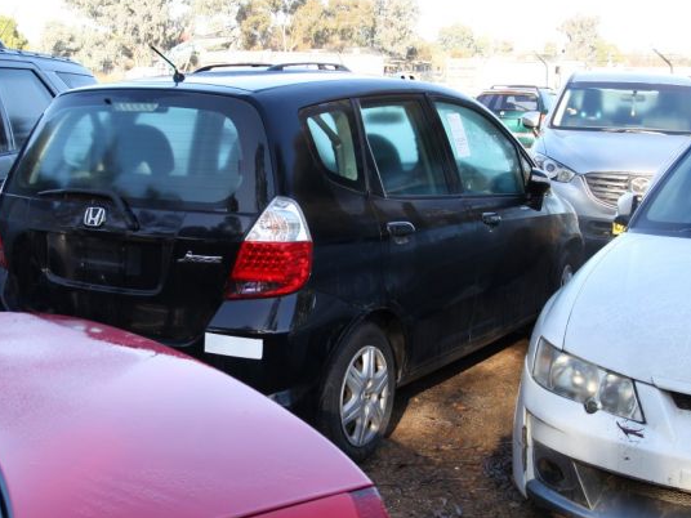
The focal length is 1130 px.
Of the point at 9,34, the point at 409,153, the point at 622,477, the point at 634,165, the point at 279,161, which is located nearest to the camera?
the point at 622,477

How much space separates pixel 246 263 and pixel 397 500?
1188 mm

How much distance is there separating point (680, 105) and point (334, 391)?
821cm

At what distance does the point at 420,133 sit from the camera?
5.72 meters

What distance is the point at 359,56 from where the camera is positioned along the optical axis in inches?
1727

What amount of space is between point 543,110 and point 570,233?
24.7ft

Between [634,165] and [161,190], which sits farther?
[634,165]

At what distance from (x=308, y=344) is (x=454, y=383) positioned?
2.05 m

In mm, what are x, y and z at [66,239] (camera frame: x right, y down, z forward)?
(-1201, -85, 4840)

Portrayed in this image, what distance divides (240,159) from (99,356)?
2.23 m

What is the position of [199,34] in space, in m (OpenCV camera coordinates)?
(-8.42, -12.90, 65.35)

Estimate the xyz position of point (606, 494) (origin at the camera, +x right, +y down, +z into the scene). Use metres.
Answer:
(0.92, 0.83, 3.95)

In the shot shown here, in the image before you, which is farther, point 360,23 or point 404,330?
point 360,23

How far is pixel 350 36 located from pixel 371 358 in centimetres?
6561

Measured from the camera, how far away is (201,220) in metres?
4.60

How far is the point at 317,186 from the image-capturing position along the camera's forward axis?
188 inches

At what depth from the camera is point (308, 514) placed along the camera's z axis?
72.3 inches

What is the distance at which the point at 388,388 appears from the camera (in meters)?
5.25

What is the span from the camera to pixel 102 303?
15.5 ft

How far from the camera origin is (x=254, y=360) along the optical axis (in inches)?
176

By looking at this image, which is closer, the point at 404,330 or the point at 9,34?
the point at 404,330

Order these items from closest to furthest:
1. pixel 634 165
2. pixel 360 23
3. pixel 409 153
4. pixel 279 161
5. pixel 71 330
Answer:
pixel 71 330, pixel 279 161, pixel 409 153, pixel 634 165, pixel 360 23

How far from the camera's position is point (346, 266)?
4.83 meters
